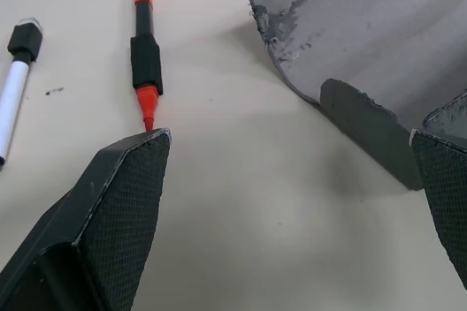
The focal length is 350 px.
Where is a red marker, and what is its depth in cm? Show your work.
Location: (145, 50)
Opposite edges: (131, 54), (158, 52)
Size in the image = sqrt((158 - 131)^2 + (54 - 52)^2) = 27 px
Physical size ≈ 1.5 cm
Distance = focal length * physical size / size in the image = 350 * 1.5 / 27 = 19.4 cm
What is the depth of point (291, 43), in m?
0.18
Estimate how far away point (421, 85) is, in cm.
16.8
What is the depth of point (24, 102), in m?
0.19
